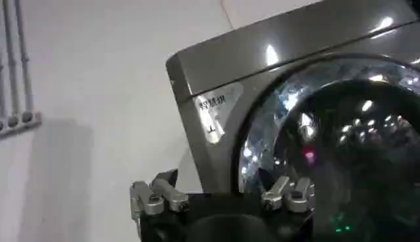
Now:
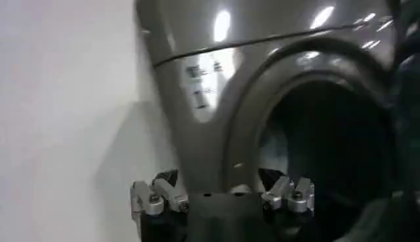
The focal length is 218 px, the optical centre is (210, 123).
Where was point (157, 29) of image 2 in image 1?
[180, 78]
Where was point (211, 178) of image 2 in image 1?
[222, 187]
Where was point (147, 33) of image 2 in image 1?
[173, 83]
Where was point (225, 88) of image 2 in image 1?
[230, 114]
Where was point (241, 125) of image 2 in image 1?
[246, 143]
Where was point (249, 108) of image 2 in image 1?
[252, 128]
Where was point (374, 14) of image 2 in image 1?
[391, 20]
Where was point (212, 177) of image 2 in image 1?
[223, 186]
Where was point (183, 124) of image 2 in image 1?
[199, 145]
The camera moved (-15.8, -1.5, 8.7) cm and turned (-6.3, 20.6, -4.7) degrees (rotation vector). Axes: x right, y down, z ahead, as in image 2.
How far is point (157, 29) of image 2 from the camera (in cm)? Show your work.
In image 1: (180, 78)
Lens distortion: small
With the camera's turn undone = (180, 78) rotated by (6.3, -20.6, 4.7) degrees = (95, 38)
Disparity in x = 95 − 157 = -62 px
Pixels from centre = 95 − 210 = -115 px
Depth = (focal length × move right − pixels from centre × move ahead) / disparity = (218 × (-15.8) − (-115) × 8.7) / (-62) = (-3444.4 − (-1000.5)) / (-62) = -2443.9 / (-62) = 39.4 cm
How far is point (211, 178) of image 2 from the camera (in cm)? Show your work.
In image 1: (222, 187)
Lens distortion: small
With the camera's turn undone = (222, 187) rotated by (6.3, -20.6, 4.7) degrees = (138, 161)
Disparity in x = 138 − 211 = -73 px
Pixels from centre = 138 − 210 = -72 px
Depth = (focal length × move right − pixels from centre × move ahead) / disparity = (218 × (-15.8) − (-72) × 8.7) / (-73) = (-3444.4 − (-626.4)) / (-73) = -2818 / (-73) = 38.6 cm
